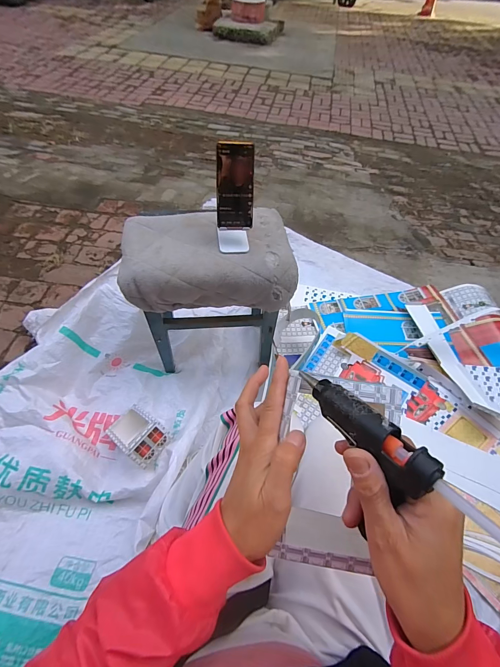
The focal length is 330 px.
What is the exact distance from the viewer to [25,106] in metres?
2.101

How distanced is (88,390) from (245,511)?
2.830 ft

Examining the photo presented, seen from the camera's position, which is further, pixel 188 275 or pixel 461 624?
pixel 188 275

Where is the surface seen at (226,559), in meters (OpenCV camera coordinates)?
(-0.018, 0.176, 0.255)

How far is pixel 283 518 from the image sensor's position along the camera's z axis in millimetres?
250

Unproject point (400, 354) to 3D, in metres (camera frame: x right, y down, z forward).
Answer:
(0.477, 0.066, 1.036)

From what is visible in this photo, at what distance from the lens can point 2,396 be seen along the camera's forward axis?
2.862ft

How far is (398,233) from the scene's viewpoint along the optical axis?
147.9 cm

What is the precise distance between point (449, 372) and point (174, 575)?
100.8 centimetres

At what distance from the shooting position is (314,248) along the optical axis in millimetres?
1350

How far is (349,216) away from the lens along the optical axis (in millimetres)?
1568

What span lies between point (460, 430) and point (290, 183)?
144.4 centimetres

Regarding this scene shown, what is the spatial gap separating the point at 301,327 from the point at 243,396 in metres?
0.822

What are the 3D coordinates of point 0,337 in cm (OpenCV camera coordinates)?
(-82.6, 1.2, 108.2)

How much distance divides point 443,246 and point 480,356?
2.070 ft

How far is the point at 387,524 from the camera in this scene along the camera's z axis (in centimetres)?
21.1

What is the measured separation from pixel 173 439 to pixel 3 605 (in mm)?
462

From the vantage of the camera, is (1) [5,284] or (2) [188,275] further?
(1) [5,284]

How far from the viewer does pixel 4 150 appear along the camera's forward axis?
164.1 centimetres

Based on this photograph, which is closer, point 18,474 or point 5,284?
point 18,474

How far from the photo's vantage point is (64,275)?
1225 mm

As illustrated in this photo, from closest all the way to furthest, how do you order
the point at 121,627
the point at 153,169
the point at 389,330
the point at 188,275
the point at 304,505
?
1. the point at 121,627
2. the point at 304,505
3. the point at 188,275
4. the point at 389,330
5. the point at 153,169

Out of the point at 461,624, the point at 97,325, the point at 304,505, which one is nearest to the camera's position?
the point at 461,624
